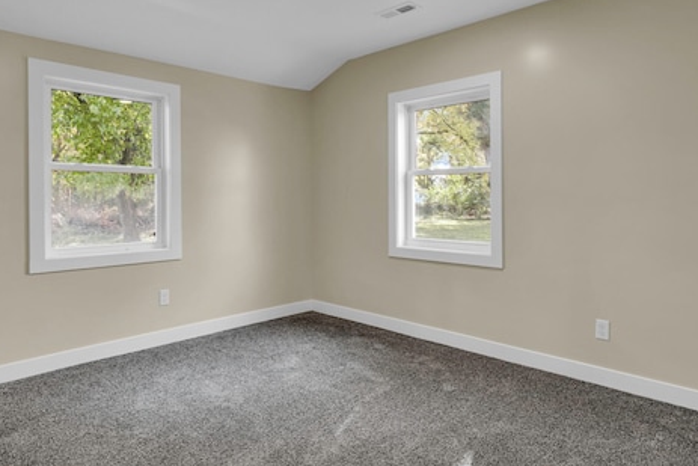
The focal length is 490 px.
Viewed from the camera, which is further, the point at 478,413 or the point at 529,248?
the point at 529,248

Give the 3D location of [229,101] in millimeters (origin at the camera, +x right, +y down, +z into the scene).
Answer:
(-1069, -1179, 4363)

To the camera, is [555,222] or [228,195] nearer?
[555,222]

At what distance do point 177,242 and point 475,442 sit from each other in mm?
2771

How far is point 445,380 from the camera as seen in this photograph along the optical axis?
3257 mm

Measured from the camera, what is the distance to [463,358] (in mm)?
3685

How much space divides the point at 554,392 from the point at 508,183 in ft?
4.67

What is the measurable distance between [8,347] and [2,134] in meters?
1.38

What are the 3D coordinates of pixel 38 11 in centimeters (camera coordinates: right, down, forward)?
(-196, -140, 302)

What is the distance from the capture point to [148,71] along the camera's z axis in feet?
12.5

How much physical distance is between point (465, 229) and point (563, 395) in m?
1.43

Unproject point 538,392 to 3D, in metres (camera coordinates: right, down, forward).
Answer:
(1.14, 0.96, 3.06)

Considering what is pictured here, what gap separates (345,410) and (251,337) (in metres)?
1.62

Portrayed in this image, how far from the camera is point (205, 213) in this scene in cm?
428

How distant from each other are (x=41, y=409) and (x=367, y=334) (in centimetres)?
241

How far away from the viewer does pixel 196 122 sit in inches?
163

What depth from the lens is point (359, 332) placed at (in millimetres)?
4354

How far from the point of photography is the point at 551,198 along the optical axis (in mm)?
3357

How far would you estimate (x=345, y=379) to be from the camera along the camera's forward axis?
10.8ft

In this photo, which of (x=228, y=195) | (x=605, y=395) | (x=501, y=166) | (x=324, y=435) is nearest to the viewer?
(x=324, y=435)

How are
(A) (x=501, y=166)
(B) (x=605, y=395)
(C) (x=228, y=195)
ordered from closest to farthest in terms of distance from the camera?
1. (B) (x=605, y=395)
2. (A) (x=501, y=166)
3. (C) (x=228, y=195)

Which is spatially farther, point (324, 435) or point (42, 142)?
point (42, 142)

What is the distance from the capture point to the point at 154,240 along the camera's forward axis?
4.10m
